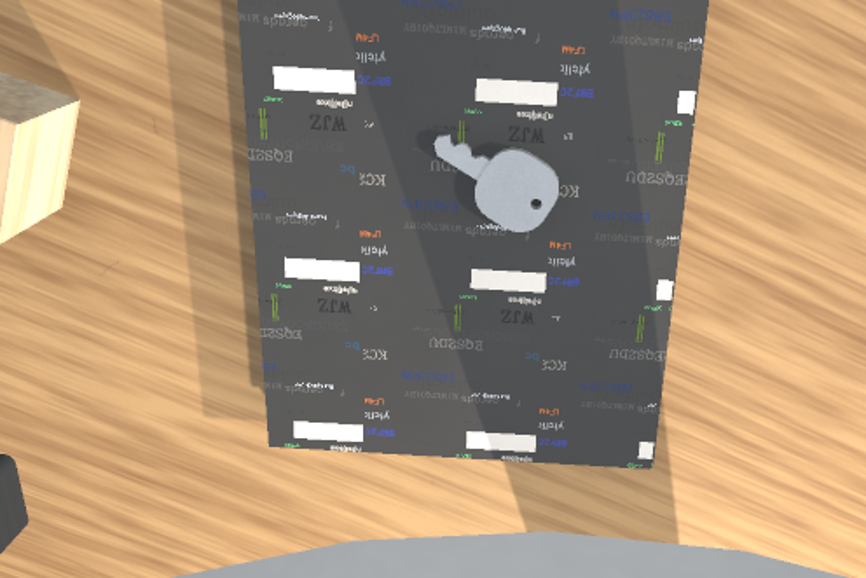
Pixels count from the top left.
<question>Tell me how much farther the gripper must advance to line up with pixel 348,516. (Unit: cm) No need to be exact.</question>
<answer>The axial distance from the jaws to pixel 348,516 is 26 centimetres.</answer>
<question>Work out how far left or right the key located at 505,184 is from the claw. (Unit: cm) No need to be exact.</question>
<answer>To line the gripper up with the key located at 505,184, it needs to move 2 centimetres left.</answer>
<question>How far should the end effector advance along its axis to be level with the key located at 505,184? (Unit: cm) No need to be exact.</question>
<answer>The forward distance from the fingertips along the gripper's axis to the key located at 505,184 is 24 centimetres.</answer>
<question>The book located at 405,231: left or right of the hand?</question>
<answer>The lateral correction needed for the book located at 405,231 is to the left.</answer>
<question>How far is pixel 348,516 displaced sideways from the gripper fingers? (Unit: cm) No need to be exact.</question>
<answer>Relative to the jaws, the side-to-side position of pixel 348,516 is 9 centimetres left.</answer>
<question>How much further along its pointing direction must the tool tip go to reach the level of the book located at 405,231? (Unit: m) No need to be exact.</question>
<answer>Looking down the gripper's axis, the fingertips are behind the book located at 405,231 by 0.25 metres.</answer>
